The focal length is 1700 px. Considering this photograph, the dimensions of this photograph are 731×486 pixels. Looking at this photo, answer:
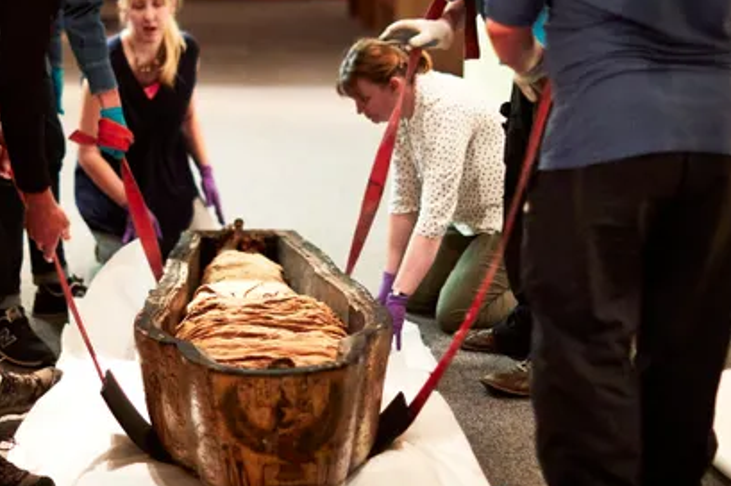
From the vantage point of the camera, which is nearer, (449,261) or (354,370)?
(354,370)

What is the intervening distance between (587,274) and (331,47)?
10242 millimetres

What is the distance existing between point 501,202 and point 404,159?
0.40m

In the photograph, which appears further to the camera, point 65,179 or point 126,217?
point 65,179

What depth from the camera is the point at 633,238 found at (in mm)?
2877

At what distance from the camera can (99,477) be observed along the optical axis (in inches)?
138

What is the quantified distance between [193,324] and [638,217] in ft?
3.76

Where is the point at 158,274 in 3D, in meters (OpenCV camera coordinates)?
(-0.53, 0.08, 4.35)

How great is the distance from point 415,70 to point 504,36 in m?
1.50

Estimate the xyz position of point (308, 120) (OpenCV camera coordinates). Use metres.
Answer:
(-0.31, -0.66, 9.15)

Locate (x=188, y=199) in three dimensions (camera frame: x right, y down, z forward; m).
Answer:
(-0.60, -0.15, 5.74)

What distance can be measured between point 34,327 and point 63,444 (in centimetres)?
124

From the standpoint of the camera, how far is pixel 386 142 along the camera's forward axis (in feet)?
14.1

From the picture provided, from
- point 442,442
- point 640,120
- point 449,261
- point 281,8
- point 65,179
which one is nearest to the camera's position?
point 640,120

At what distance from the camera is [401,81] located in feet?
14.9

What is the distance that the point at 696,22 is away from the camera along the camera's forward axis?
2834 millimetres

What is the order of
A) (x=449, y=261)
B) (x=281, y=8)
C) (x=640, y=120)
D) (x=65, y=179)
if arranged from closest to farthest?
(x=640, y=120), (x=449, y=261), (x=65, y=179), (x=281, y=8)

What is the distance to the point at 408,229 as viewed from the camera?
15.8 feet

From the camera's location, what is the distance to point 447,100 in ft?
15.5

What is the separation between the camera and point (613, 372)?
9.51 ft

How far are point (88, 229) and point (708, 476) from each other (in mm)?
2953

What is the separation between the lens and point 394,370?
14.3 feet

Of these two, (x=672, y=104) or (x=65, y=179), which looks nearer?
(x=672, y=104)
